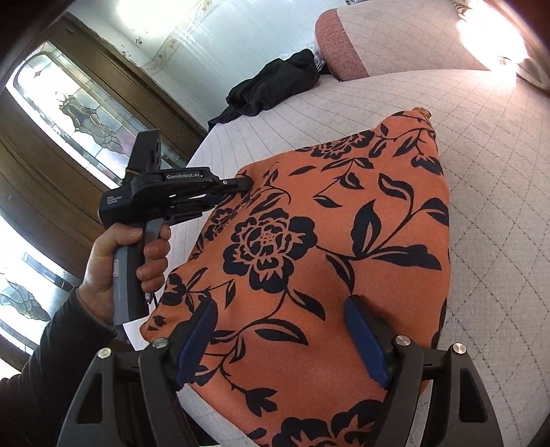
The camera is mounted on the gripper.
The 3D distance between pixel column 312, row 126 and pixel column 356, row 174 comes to 9.1 in.
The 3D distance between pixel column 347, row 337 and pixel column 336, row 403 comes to 1.4 in.
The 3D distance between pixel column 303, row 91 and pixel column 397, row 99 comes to 10.6 in.
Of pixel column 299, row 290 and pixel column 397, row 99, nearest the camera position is pixel column 299, row 290.
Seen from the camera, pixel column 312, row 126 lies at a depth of 12.7 in.
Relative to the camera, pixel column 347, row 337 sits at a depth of 3.8 in.
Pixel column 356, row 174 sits 5.7 in from the camera.
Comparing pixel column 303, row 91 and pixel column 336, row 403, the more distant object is pixel column 303, row 91.
